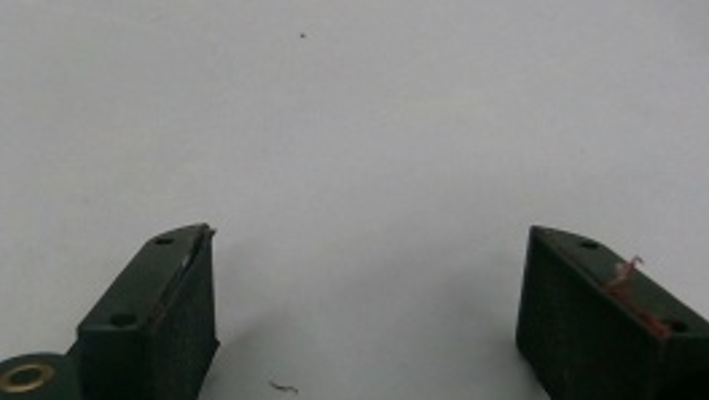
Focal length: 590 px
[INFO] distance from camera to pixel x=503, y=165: 13.3 centimeters.
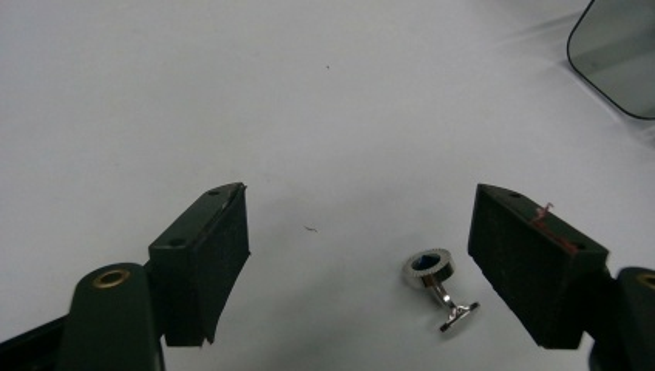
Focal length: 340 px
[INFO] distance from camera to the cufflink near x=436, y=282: 11.4 centimeters.
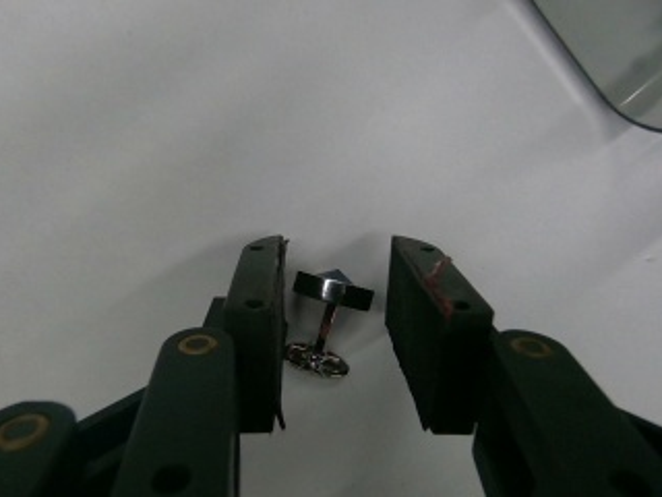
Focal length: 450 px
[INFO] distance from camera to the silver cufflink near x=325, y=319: 10.9 centimeters.
